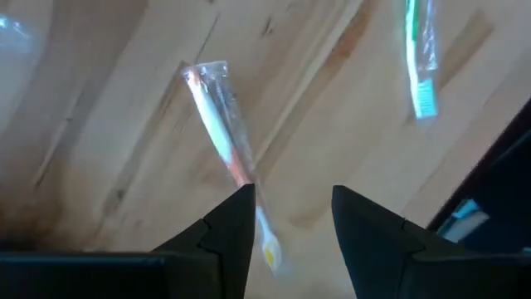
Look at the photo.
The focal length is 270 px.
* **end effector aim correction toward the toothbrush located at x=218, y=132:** 5 cm left / 0 cm up
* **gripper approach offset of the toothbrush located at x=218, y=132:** 9 cm
